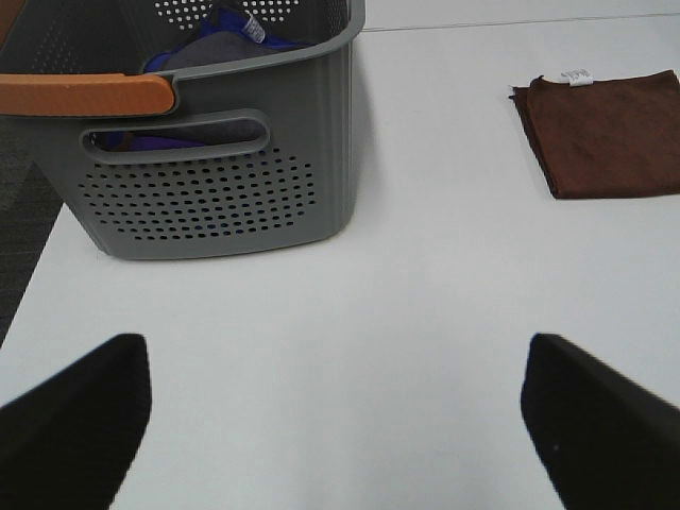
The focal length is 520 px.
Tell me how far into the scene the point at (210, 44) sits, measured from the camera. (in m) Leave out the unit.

0.506

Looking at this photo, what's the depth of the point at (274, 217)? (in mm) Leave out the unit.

408

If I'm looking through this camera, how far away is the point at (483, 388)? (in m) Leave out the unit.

0.359

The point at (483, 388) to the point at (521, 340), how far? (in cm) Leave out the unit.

4.8

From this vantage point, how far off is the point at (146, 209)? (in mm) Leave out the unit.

390

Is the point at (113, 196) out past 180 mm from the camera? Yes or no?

yes

